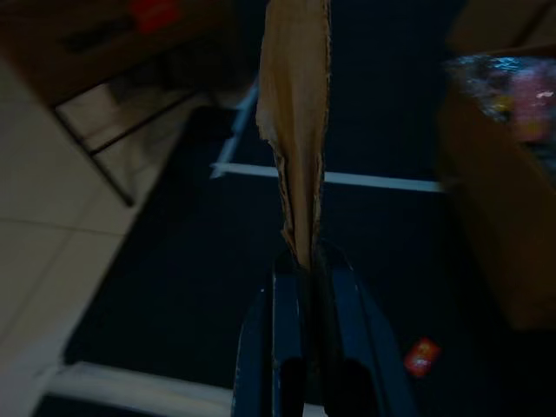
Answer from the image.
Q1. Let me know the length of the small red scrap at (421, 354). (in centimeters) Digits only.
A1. 7.8

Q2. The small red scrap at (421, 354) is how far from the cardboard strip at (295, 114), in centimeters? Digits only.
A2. 73.6

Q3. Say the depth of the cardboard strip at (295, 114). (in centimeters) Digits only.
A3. 9.6

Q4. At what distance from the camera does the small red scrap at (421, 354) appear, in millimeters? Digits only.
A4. 697

